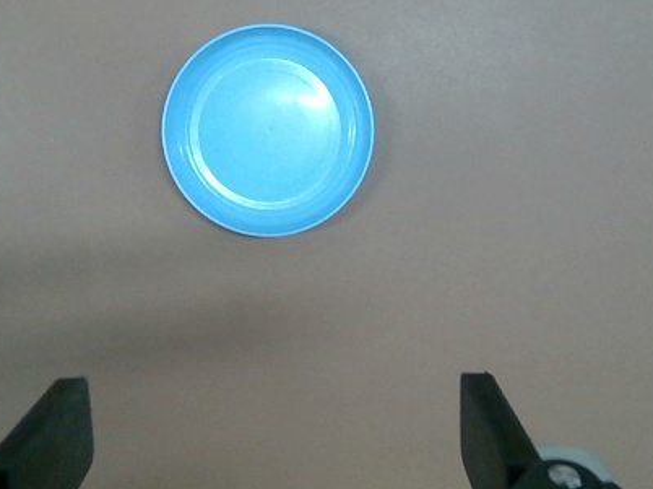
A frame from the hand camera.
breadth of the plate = 7.7 inches
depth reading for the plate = 23.4 inches
